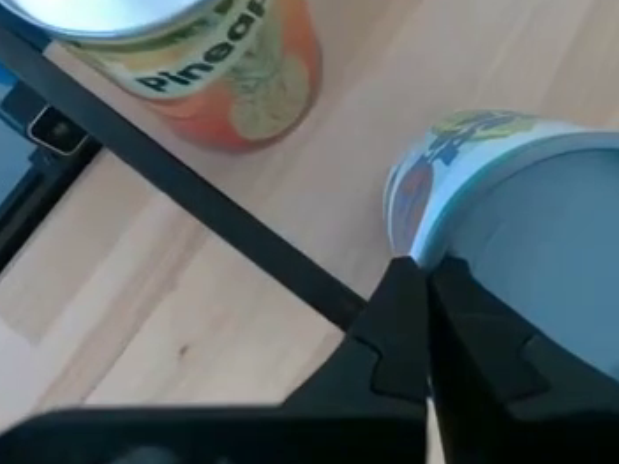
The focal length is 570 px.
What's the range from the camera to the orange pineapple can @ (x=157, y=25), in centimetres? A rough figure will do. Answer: The orange pineapple can @ (x=157, y=25) sits about 12 centimetres away.
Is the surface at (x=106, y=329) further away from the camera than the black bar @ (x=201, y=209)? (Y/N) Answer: Y
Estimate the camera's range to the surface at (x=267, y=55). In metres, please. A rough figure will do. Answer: I'd say 0.16 metres.
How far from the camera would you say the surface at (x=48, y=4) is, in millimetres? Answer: I'd say 121 millimetres.
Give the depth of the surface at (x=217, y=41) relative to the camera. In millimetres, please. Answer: 133 millimetres from the camera.
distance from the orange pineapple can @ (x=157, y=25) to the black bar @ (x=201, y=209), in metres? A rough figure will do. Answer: roughly 0.07 metres
